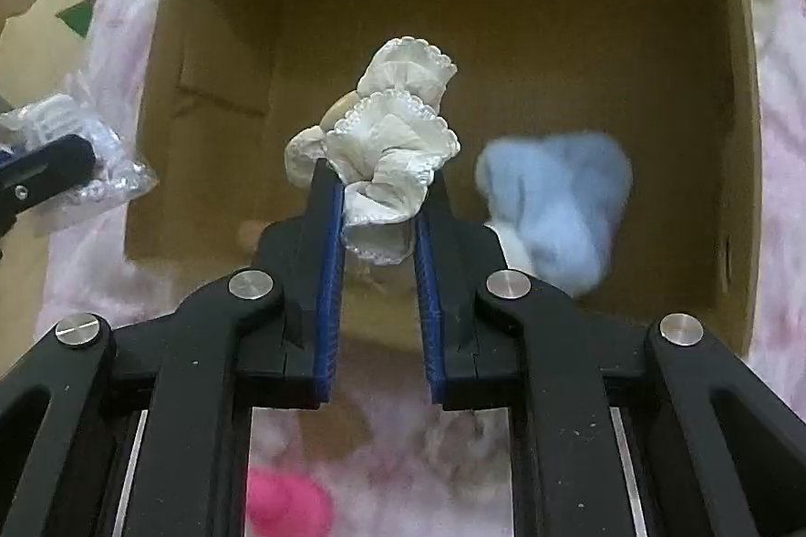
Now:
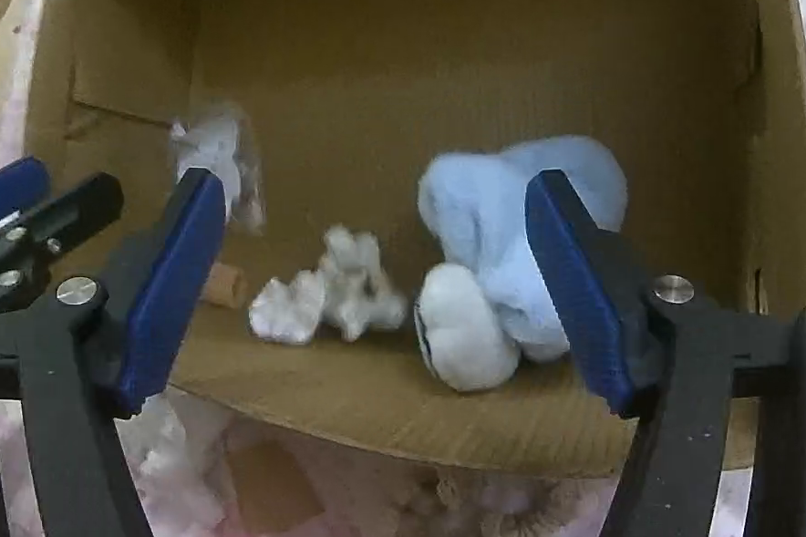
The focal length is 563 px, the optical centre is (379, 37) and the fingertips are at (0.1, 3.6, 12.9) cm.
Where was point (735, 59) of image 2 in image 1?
[720, 83]
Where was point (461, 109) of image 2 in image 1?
[508, 106]
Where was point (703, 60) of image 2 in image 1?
[697, 82]
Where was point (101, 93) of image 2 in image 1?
[202, 80]
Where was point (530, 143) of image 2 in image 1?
[562, 134]
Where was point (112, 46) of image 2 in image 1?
[212, 40]
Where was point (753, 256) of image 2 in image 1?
[724, 232]
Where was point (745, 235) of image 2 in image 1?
[719, 216]
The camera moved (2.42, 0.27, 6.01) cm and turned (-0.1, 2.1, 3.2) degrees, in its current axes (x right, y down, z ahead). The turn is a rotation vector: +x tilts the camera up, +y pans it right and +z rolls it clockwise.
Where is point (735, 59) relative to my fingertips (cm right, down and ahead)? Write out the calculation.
Same point in image 1: (720, 83)
Lens distortion: too large to triangulate
Depth ≈ 16.8 cm
Right of the camera ≈ 12.4 cm
Down from the camera ≈ 0.8 cm
From the fingertips = (right, down, depth) − fingertips = (12.4, 0.8, 16.8) − (0.1, 3.6, 12.9) = (12.3, -2.8, 3.9) cm
If I closed now, would that point be between the fingertips? no
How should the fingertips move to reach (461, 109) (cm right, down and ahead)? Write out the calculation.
Same point in image 1: (508, 106)
Lens distortion: too large to triangulate
Depth ≈ 23.5 cm
Right of the camera = (x − centre x) × depth ÷ focal length = (461 − 379) × 23.5 ÷ 563 = 3.4 cm
Down from the camera = (y − centre y) × depth ÷ focal length = (109 − 37) × 23.5 ÷ 563 = 3.0 cm
From the fingertips = (right, down, depth) − fingertips = (3.4, 3.0, 23.5) − (0.1, 3.6, 12.9) = (3.3, -0.6, 10.6) cm
If I closed now, would that point be between the fingertips? no
